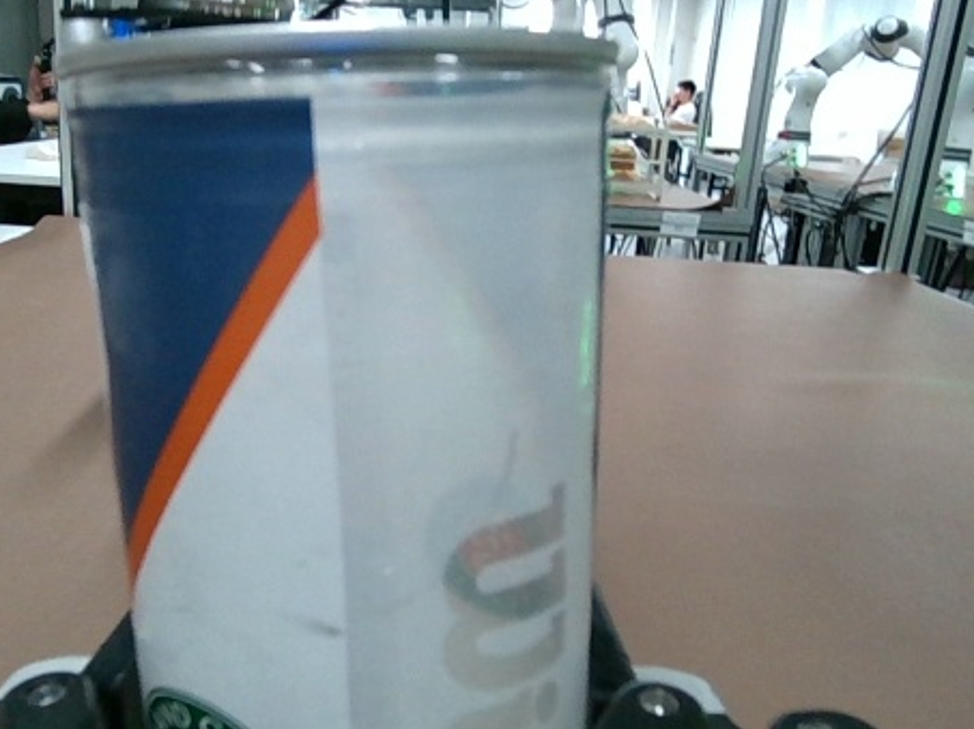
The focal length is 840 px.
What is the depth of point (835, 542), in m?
0.425
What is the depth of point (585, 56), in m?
0.091
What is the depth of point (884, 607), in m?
0.372
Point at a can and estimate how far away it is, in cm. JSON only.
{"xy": [342, 222], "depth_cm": 8.4}
